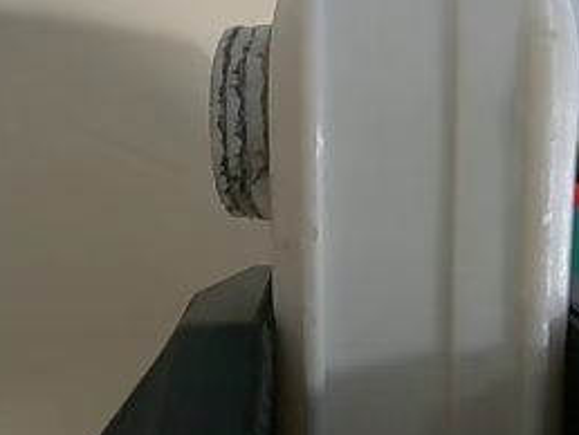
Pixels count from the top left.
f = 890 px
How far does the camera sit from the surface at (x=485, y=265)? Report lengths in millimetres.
72 mm
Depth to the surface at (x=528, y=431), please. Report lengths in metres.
0.073 m
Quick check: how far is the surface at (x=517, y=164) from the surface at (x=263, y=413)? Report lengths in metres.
0.029 m
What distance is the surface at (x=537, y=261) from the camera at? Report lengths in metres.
0.072 m
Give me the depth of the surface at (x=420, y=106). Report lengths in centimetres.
7.4 cm
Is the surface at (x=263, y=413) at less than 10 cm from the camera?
yes
